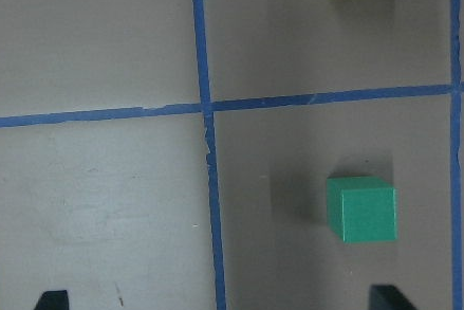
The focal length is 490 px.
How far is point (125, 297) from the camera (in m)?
0.508
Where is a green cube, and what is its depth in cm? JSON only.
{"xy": [360, 202], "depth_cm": 44.4}
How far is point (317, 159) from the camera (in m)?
0.487
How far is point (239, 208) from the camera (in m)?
0.494
